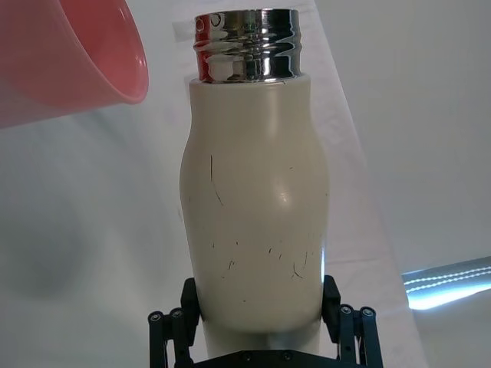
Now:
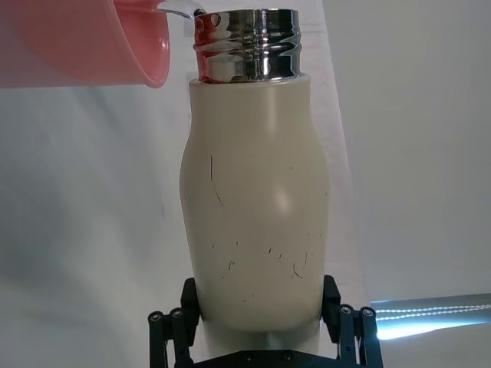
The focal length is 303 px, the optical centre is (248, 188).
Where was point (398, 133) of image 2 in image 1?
[406, 98]
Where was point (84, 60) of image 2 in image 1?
[65, 93]
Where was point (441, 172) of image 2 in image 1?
[458, 130]
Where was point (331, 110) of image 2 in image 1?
[333, 87]
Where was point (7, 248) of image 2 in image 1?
[37, 267]
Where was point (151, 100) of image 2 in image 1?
[152, 111]
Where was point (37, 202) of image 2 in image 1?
[57, 223]
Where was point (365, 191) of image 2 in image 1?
[381, 163]
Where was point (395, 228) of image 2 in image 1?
[418, 196]
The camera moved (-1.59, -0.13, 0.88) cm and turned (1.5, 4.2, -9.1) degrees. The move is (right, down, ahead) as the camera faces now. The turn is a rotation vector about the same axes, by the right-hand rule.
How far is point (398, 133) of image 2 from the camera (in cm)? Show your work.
Match in image 1: (406, 98)
Lens distortion: small
With the camera's turn undone = (406, 98) rotated by (-1.5, -4.2, 9.1) degrees = (389, 133)
Parallax in x = 389 − 398 = -9 px, too small to triangulate
Estimated depth ≈ 72.4 cm
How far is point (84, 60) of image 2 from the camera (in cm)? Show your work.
Match in image 1: (65, 93)
Lens distortion: small
With the camera's turn undone = (65, 93) rotated by (-1.5, -4.2, 9.1) degrees = (53, 67)
Parallax in x = 53 − 84 = -31 px
Pixels from centre = 53 − 248 = -195 px
Depth = (focal length × move right − pixels from centre × move ahead) ÷ parallax = (303 × (-1.59) − (-195) × 0.88) ÷ (-31) = (-481.77 − (-171.6)) ÷ (-31) = -310.17 ÷ (-31) = 10.0 cm
